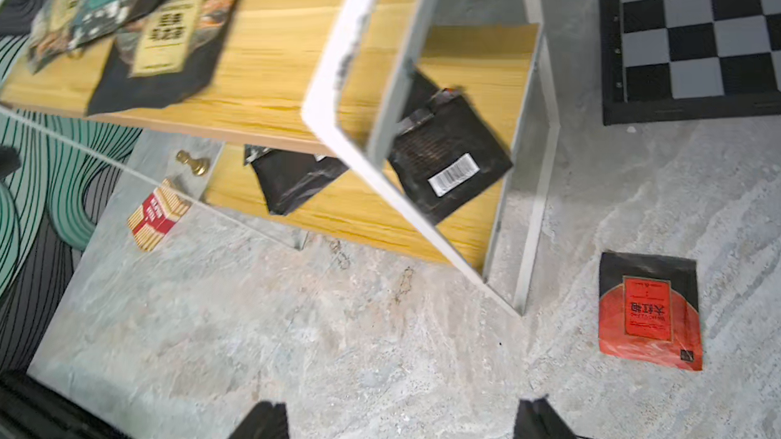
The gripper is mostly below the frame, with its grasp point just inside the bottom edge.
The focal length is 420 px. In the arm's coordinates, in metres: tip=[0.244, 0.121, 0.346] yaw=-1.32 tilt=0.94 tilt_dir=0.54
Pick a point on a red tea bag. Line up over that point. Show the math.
Red tea bag: pixel (647, 312)
Going straight down, the gripper lands at: (529, 395)
Offset right in the picture ~ 0.109 m
Offset up in the picture ~ 0.064 m
Picture right, in the arm's axes = (cos(yaw), sin(yaw)) = (cos(-1.32), sin(-1.32)) = (0.248, -0.969)
Picture up, in the arm's axes = (-sin(yaw), cos(yaw)) = (0.969, 0.248)
Move = offset right * picture right + offset up * picture up = 0.109 * (0.248, -0.969) + 0.064 * (0.969, 0.248) = (0.089, -0.090) m
New position = tip + move = (0.244, 0.121) + (0.089, -0.090) = (0.333, 0.031) m
Distance to move = sqrt(0.089**2 + (-0.090)**2) = 0.127 m
Lined up before moving (within 0.02 m)? 0.127 >= 0.02, so no
